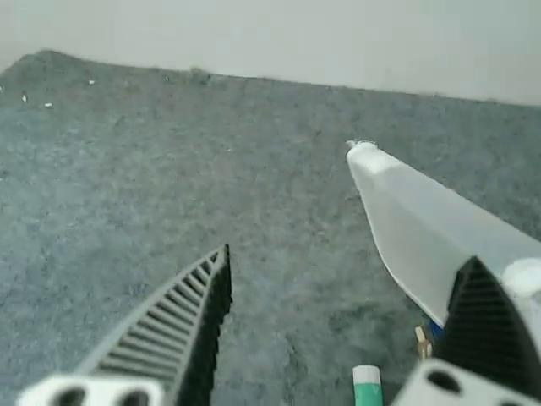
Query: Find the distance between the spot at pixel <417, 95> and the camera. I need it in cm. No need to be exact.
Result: 52
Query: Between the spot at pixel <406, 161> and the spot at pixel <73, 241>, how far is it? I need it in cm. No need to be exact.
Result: 36
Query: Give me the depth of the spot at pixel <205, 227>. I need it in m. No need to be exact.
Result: 0.38
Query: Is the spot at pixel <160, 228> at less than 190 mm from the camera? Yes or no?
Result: No
